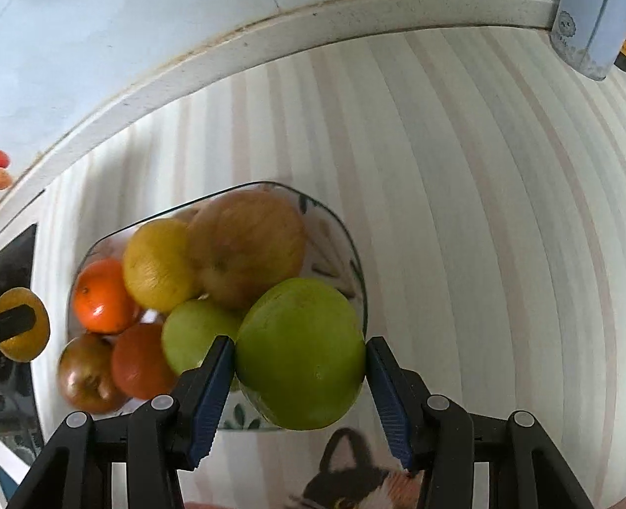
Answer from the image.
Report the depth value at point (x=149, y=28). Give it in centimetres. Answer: 19.5
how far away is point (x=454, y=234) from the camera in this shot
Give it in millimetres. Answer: 185
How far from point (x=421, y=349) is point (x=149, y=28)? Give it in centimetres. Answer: 34.6
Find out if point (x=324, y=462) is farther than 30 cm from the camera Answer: No
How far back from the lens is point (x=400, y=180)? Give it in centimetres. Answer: 20.2
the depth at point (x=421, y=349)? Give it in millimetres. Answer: 174
